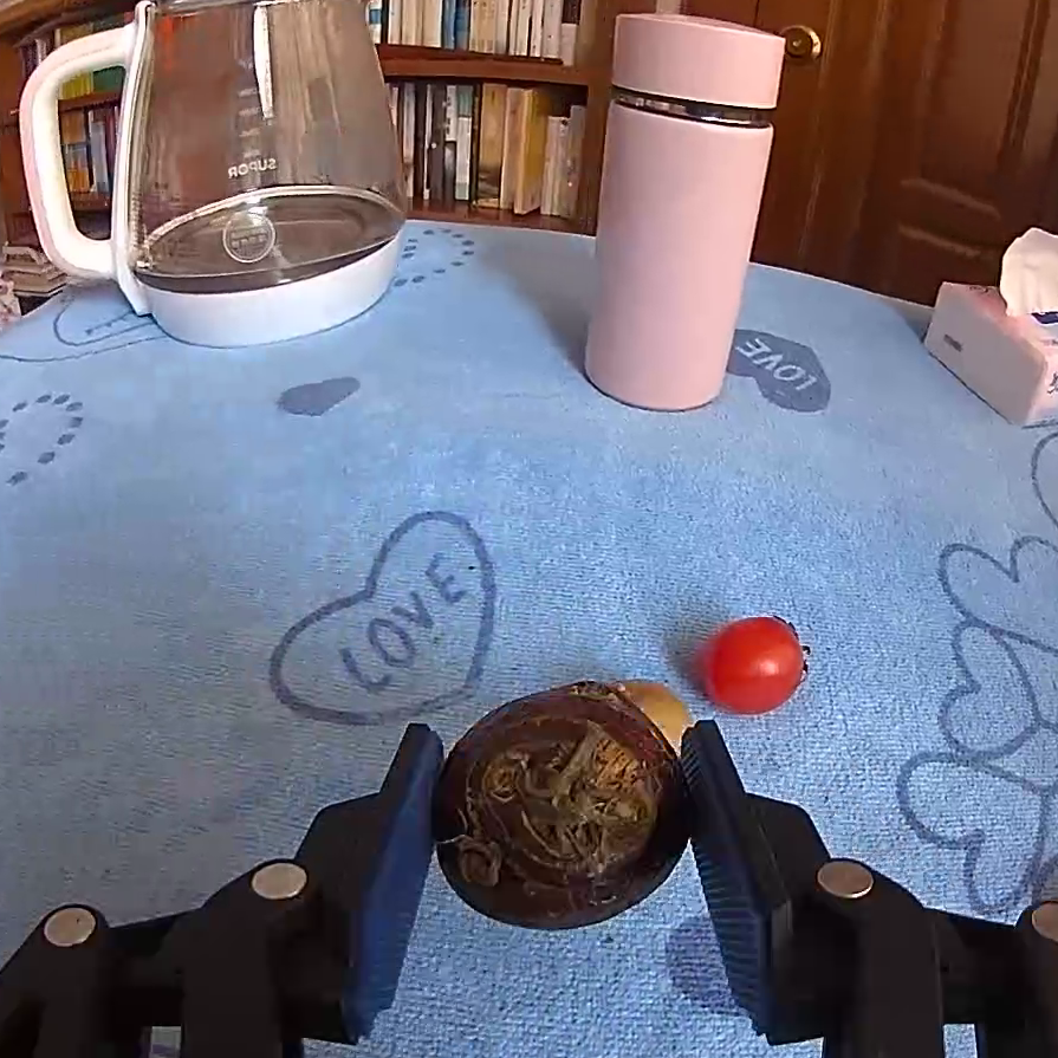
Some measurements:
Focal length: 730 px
Q: Suppose a robot labels objects in order along a horizontal pass, and the tissue pack gets an earlier label than the pink flask. Did it start at the right or left?
A: right
Q: Would you be wrong to say the tissue pack is in neither the centre nor the left of the picture?
A: no
Q: To slide the pink flask away from the centre of the photo, which side of it should I push, right or left?
A: left
